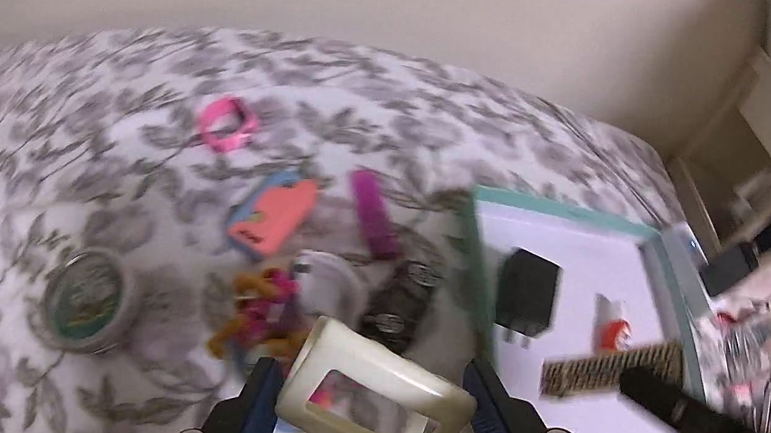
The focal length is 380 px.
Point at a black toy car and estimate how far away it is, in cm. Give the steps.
Position in the image: (403, 305)
Opposite edges: (375, 291), (425, 316)
Apparent size = √((425 - 375)² + (316 - 291)²) = 56 px
Actual size ≈ 3.3 cm
Distance = focal length · actual size / apparent size = 380 · 3.3 / 56 = 22.4 cm
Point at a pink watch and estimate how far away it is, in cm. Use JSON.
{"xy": [225, 126], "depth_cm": 31.3}
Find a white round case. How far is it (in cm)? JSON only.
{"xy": [324, 280], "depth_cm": 25.1}
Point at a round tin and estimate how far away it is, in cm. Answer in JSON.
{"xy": [90, 291], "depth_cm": 18.8}
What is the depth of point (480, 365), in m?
0.110
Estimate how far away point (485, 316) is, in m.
0.237
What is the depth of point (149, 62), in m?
0.351
